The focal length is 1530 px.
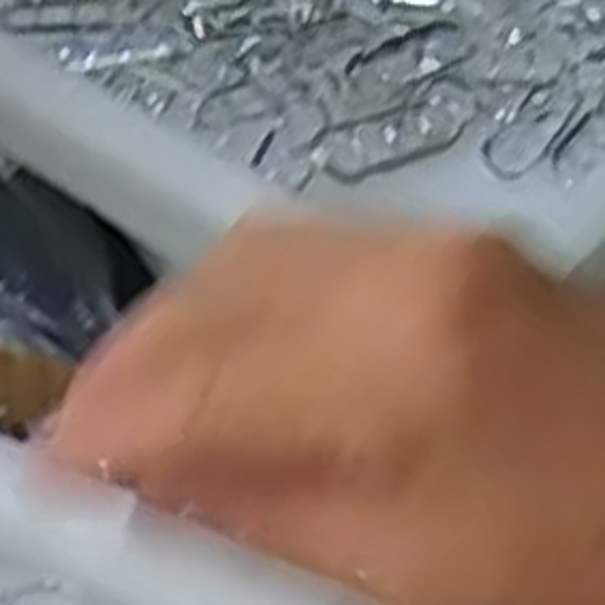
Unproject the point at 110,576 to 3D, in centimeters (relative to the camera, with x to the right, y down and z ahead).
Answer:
(-5.0, 7.1, 40.7)

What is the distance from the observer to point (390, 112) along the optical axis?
499 mm

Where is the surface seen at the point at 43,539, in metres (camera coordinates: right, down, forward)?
(-0.067, 0.062, 0.407)

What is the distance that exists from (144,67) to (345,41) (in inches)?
2.74

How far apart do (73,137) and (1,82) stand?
33 millimetres

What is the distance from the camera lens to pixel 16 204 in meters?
0.534

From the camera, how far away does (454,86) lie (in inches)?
20.09

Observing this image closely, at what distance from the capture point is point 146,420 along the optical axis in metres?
0.309

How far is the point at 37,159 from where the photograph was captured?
509 mm

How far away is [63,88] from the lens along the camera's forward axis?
486mm

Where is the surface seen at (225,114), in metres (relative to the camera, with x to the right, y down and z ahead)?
(-0.025, -0.062, 0.501)

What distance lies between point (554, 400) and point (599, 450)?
1.3 centimetres

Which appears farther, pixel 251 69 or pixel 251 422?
pixel 251 69

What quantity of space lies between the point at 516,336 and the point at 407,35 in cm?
26.4

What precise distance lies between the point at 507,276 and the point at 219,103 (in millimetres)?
230

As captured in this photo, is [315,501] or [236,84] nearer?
[315,501]

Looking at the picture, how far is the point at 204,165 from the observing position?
1.535 feet

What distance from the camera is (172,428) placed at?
0.305 meters

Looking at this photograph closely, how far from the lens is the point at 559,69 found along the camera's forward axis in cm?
52.0
